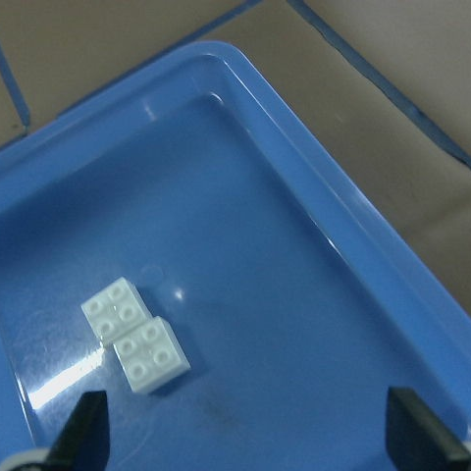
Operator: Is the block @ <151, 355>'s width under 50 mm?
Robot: yes
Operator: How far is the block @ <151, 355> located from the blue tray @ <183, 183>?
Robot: The distance is about 12.3 cm.
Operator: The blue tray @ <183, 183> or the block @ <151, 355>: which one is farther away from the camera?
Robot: The farther one is the blue tray.
